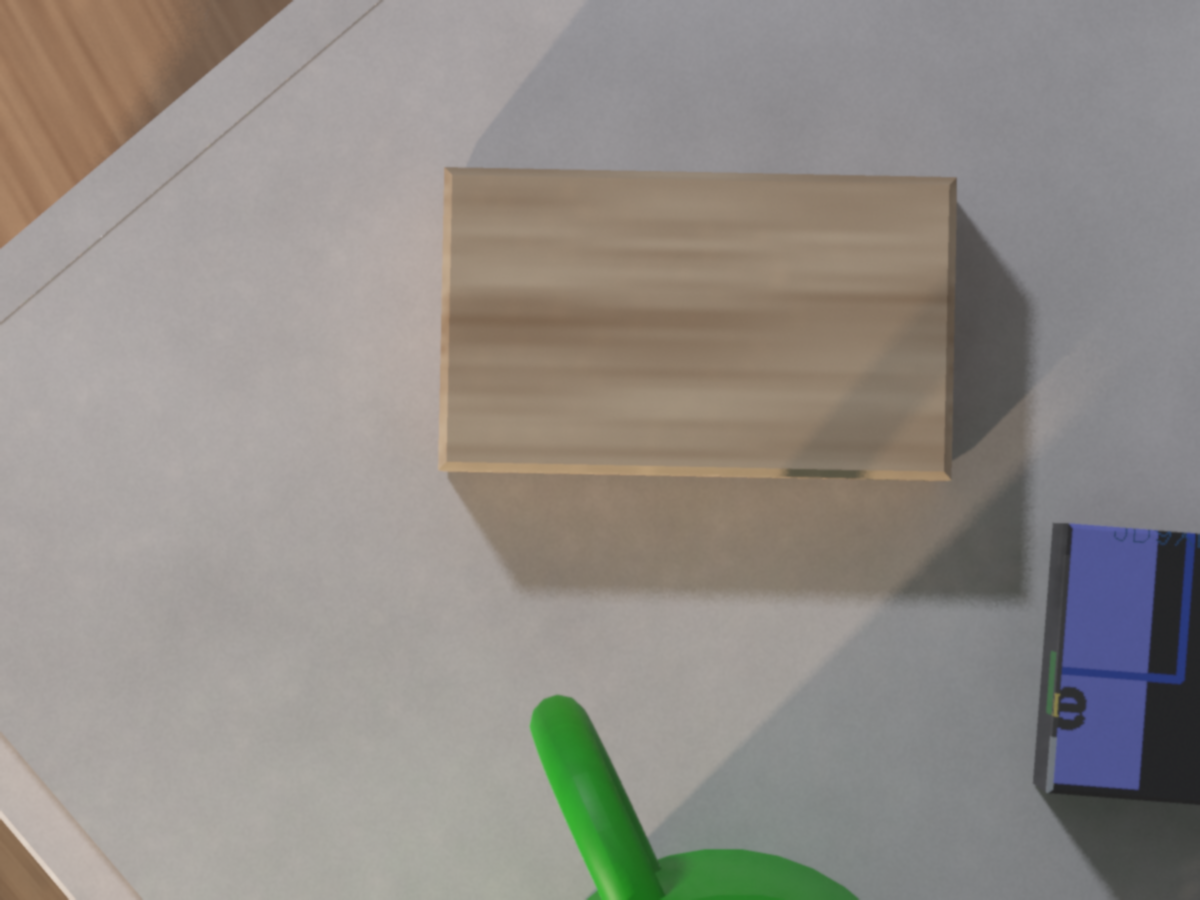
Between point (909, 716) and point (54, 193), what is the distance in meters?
0.51

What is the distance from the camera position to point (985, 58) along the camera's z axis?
0.91 meters

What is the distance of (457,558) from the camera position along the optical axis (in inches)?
35.85

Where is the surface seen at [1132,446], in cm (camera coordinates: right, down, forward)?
(9.7, -0.1, 91.1)

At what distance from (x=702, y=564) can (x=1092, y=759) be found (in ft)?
0.27

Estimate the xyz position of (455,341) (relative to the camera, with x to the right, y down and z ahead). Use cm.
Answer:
(-2.6, -1.9, 88.2)

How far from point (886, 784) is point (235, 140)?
0.549ft

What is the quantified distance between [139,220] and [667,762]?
0.454ft

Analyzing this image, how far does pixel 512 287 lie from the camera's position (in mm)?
882

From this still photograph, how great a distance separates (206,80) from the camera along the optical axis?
911 millimetres

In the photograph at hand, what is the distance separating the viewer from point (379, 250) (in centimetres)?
91.1

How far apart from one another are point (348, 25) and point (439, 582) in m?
0.10

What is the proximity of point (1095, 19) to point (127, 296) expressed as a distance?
0.18 metres

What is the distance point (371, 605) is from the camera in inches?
35.84

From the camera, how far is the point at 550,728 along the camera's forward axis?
2.728 ft

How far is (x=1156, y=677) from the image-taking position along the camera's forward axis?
87.8 cm

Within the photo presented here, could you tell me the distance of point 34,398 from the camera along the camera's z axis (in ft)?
2.99

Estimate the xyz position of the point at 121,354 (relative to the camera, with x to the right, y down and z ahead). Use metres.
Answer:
(-0.088, -0.017, 0.911)
